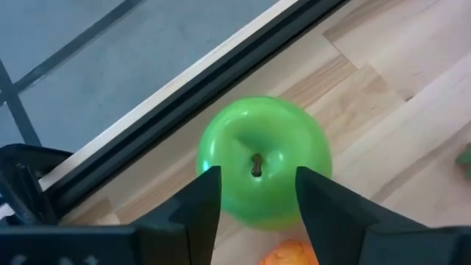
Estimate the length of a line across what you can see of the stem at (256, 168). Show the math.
True size ≈ 1.2 cm
Opposite edges: (256, 154), (256, 176)
Size in pixels = 176 - 154 = 22 px
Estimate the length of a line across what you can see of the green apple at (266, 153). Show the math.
True size ≈ 6.9 cm
Opposite edges: (226, 211), (299, 108)
Size in pixels = √((299 - 226)² + (211 - 108)²) = 126 px
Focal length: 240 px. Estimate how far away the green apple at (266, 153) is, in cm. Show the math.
Depth = focal length × true size / size in pixels = 240 × 6.9 / 126 = 13.1 cm
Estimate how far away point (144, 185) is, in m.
0.196
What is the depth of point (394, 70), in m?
0.185
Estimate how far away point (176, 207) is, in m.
0.067
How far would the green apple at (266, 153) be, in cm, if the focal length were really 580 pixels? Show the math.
Depth = focal length × true size / size in pixels = 580 × 6.9 / 126 = 31.8 cm
